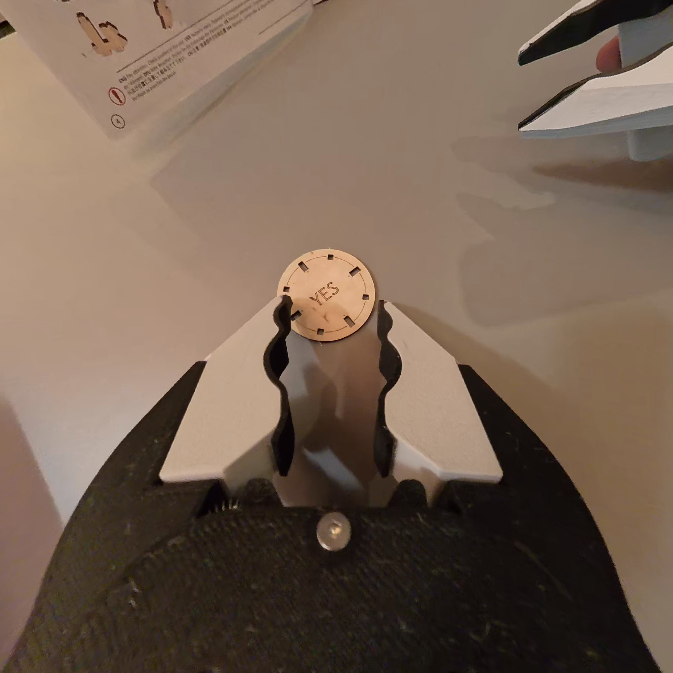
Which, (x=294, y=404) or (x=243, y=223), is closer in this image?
(x=294, y=404)

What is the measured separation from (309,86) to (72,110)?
0.161 metres

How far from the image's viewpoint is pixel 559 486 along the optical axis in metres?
0.061

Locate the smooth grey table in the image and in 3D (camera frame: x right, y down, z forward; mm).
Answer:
(368,172), at (20, -101, 178)

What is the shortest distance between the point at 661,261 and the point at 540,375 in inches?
3.81

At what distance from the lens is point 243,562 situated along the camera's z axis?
0.047 metres

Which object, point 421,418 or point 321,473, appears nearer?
point 421,418

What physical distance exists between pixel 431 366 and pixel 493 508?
0.043m

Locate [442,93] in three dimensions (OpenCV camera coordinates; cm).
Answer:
(7.0, -16.1, 18.9)

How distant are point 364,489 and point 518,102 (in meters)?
0.251

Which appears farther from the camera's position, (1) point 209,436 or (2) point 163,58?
(2) point 163,58

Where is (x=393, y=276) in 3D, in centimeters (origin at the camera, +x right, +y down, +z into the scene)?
(3.2, -3.4, 16.2)

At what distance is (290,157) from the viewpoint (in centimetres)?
18.2

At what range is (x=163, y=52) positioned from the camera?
0.164 metres

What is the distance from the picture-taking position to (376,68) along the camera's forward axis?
7.72 inches

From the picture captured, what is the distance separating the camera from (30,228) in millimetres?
177

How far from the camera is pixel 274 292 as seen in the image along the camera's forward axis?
16.2cm

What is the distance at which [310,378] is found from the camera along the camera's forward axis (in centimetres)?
15.0
